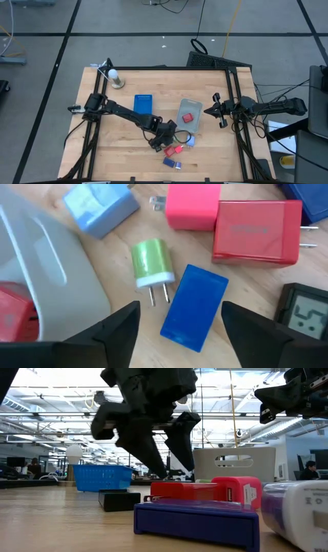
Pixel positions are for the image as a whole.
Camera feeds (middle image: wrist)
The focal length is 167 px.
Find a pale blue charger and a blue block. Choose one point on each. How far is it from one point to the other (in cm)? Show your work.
Pale blue charger: at (100, 207), depth ≈ 13.9 cm
Blue block: at (194, 307), depth ≈ 12.0 cm
Gap in the image plane ≈ 11.1 cm
Depth gap = 13.9 - 12.0 = 1.9 cm
Distance = √(gap in the image plane² + depth gap²) = √(11.1² + 1.9²) = 11.3 cm
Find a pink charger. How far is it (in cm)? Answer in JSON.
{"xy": [192, 205], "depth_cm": 11.9}
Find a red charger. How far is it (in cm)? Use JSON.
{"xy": [256, 232], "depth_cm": 11.1}
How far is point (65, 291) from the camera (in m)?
0.11
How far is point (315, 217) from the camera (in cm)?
11.5
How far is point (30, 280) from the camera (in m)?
0.09
